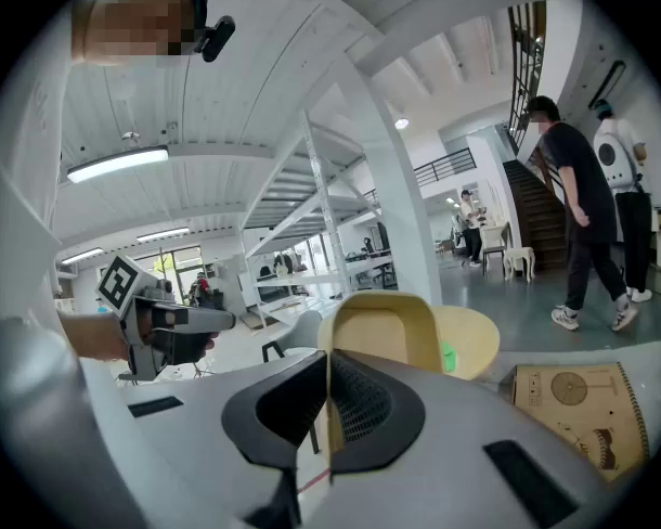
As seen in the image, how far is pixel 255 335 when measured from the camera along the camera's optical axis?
289.8 cm

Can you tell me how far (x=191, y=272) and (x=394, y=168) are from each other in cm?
536.3

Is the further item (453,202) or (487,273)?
(453,202)

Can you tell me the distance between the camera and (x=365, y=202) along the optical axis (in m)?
1.029

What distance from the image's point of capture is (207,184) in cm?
236.7

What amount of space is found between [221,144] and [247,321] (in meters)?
3.592

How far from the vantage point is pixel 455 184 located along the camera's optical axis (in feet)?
13.732

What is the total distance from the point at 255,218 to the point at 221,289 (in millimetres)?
3404

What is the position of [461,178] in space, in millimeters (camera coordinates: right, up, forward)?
(4119, 2771, 4012)

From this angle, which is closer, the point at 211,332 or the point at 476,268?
the point at 211,332

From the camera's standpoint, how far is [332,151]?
3.509ft

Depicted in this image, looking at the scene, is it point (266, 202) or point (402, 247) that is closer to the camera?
point (402, 247)

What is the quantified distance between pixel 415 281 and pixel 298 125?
2003mm

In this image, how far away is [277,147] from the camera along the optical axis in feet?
6.354

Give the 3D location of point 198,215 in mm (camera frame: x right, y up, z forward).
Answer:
(-2848, 1074, 2946)

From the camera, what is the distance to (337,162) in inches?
48.51

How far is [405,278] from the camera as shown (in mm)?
1011

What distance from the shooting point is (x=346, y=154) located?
3.730ft

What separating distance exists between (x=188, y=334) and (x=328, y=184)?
162.3cm

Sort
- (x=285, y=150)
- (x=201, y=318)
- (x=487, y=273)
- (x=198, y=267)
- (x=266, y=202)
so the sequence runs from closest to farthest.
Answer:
1. (x=201, y=318)
2. (x=266, y=202)
3. (x=285, y=150)
4. (x=487, y=273)
5. (x=198, y=267)

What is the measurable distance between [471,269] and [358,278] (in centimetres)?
280.4

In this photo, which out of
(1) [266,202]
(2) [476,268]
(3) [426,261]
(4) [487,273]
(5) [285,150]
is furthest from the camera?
(2) [476,268]

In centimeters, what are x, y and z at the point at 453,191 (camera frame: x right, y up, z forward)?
(393.7, 238.4, 426.9)
